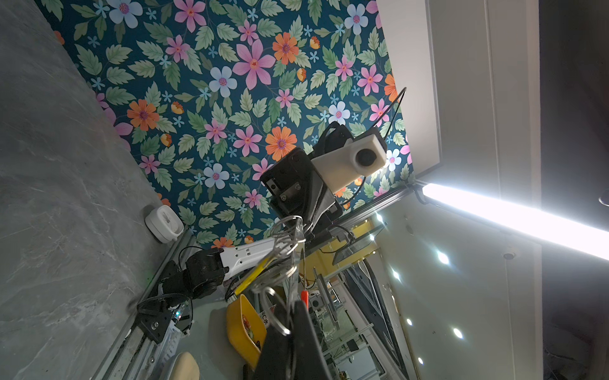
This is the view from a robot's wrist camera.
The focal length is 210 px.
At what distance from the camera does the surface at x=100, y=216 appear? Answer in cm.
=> About 42.4 cm from the camera.
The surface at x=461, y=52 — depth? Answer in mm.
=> That's 1657 mm.
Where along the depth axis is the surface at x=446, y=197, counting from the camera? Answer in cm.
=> Maybe 75.6 cm.
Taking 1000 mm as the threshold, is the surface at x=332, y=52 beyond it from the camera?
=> No.
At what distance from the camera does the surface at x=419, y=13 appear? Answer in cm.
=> 85.8 cm.
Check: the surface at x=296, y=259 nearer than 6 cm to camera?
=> No.
